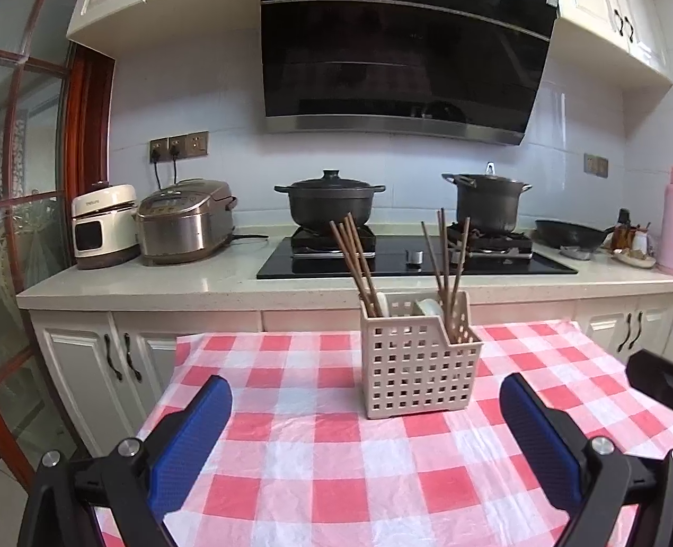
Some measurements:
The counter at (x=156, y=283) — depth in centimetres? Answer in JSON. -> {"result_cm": 67.4}
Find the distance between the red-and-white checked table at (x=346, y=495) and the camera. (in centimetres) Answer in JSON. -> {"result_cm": 27.7}
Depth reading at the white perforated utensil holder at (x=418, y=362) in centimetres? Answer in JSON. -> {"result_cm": 36.6}
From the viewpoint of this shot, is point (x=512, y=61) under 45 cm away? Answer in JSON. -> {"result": false}
